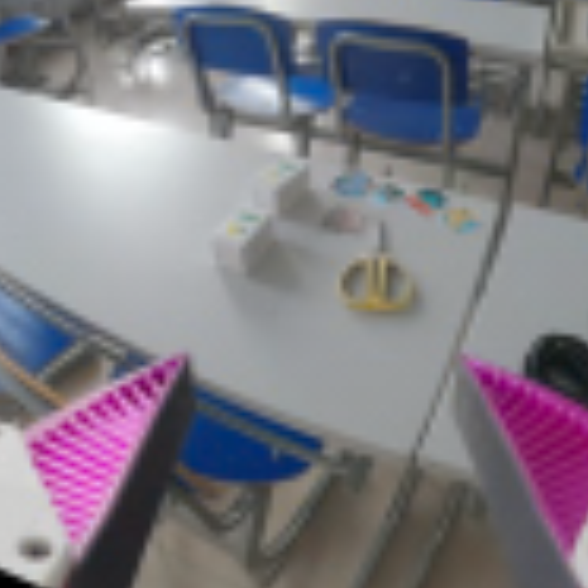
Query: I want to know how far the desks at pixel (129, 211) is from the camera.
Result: 748 millimeters.
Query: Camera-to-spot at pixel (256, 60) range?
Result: 1342 millimeters.
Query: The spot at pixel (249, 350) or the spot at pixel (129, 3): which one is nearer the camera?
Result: The spot at pixel (249, 350).
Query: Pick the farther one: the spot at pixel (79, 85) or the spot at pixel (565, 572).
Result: The spot at pixel (79, 85).
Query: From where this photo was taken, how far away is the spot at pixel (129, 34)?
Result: 3482 millimeters.
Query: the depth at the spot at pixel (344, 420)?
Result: 511 millimeters.
